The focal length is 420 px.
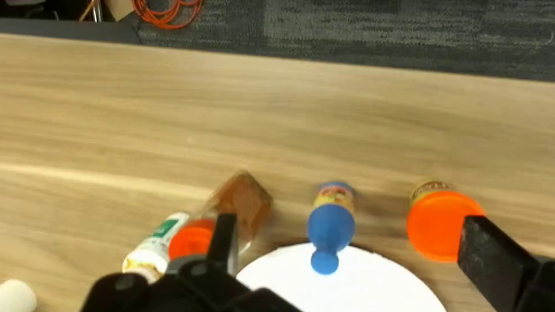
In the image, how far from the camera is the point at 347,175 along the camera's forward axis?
0.34 m

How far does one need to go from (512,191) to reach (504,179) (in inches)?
0.46

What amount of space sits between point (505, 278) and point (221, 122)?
0.851 feet

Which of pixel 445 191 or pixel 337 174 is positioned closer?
pixel 445 191

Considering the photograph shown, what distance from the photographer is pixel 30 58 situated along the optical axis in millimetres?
367

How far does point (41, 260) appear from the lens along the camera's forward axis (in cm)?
43.1

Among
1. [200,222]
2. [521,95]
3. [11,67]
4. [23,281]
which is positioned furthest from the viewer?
[23,281]

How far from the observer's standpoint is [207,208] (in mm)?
288

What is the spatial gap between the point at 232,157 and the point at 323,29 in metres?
1.06

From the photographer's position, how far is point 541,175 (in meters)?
0.31

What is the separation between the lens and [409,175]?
1.090 ft

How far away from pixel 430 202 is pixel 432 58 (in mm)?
1121

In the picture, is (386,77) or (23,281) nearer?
(386,77)

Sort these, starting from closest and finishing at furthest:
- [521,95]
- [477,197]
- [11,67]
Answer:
[521,95], [477,197], [11,67]

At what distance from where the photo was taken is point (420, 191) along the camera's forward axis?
31.3cm

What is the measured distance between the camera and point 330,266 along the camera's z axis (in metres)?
0.25

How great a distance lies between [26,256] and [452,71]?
122.1 centimetres

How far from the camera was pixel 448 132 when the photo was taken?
0.32m

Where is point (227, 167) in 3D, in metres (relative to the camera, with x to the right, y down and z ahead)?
(-0.044, 0.010, 0.360)

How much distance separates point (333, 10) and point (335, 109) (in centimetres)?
106.8

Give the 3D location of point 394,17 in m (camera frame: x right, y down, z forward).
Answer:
(0.352, -0.417, 1.278)

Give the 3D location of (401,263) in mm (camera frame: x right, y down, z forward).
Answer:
(106, 93, 355)
